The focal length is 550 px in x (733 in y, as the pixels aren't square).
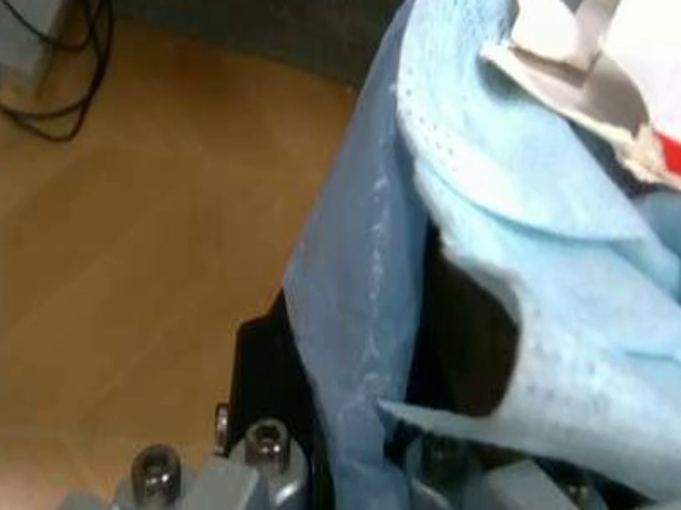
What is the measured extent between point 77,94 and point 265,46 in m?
0.36

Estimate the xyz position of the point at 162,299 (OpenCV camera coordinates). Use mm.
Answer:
(-294, 55, 891)

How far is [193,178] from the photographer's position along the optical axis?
0.98 meters

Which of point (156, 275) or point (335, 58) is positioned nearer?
point (156, 275)

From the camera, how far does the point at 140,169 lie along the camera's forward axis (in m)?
0.95

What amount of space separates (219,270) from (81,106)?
330mm

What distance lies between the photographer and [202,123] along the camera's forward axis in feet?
3.38

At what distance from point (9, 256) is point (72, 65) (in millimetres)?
300

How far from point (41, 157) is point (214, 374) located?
1.315 feet

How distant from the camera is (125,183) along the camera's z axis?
0.93 meters

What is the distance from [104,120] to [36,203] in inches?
6.64

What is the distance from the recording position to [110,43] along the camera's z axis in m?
1.01

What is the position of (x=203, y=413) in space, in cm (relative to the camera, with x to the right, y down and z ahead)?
(-21.7, 18.9, 85.3)

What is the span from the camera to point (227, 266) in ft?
3.13

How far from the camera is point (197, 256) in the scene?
0.94m

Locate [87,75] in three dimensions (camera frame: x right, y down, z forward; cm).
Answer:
(-45.7, -24.3, 97.5)

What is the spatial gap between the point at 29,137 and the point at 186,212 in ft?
0.91

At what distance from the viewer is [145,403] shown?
82.6 cm

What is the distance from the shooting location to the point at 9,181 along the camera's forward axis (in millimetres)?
859

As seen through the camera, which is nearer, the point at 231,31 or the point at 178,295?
the point at 178,295
